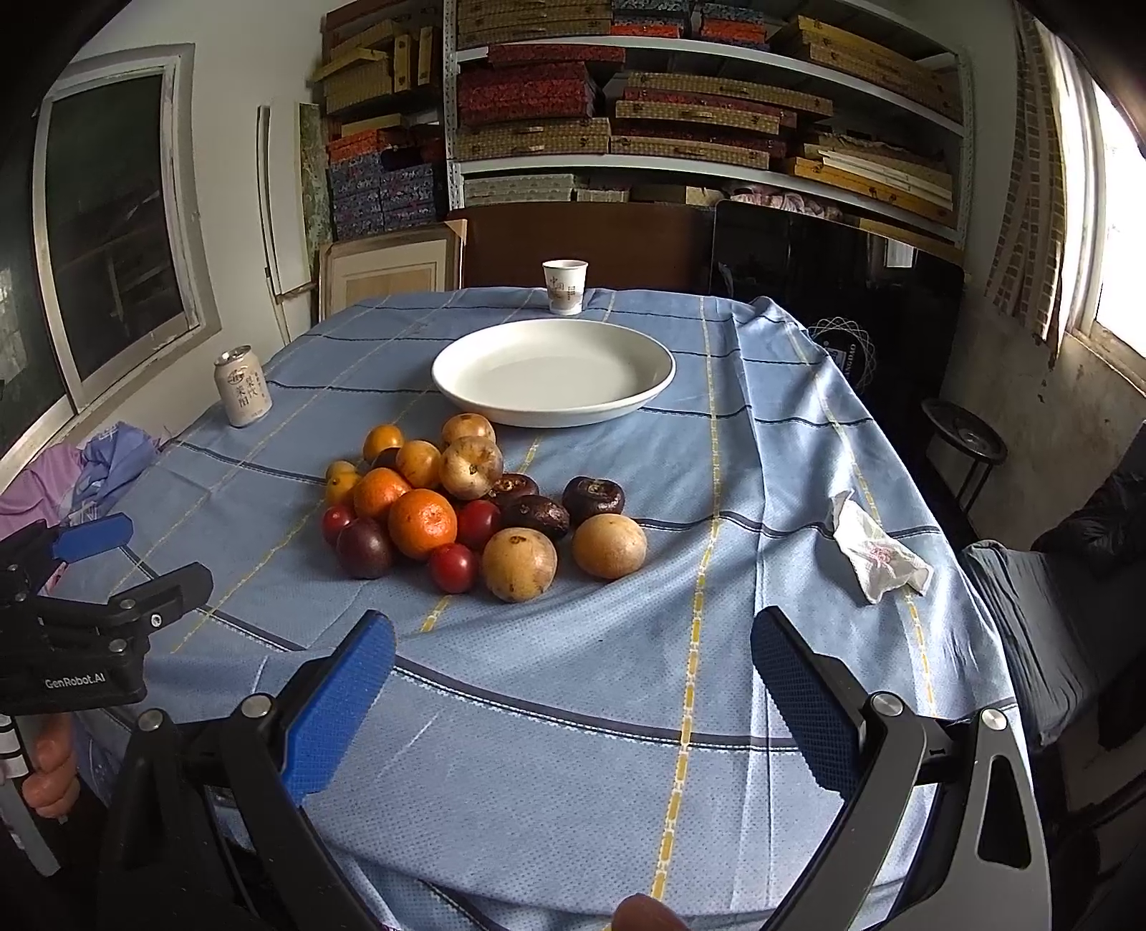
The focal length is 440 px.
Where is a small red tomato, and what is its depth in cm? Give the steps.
Location: (451, 563)
Edges: (453, 543), (453, 594)
Span in the image = 594 - 543 = 51 px
Actual span ~ 3.0 cm
Depth = focal length * actual span / span in the image = 440 * 3.0 / 51 = 25.9 cm
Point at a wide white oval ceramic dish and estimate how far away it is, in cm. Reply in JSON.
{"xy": [527, 373], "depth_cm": 49.1}
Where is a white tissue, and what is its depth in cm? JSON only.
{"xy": [881, 561], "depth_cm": 25.2}
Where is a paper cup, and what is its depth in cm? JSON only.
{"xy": [563, 273], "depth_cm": 63.0}
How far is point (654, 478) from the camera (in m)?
0.350
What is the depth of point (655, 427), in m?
0.410
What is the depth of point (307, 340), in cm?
62.2
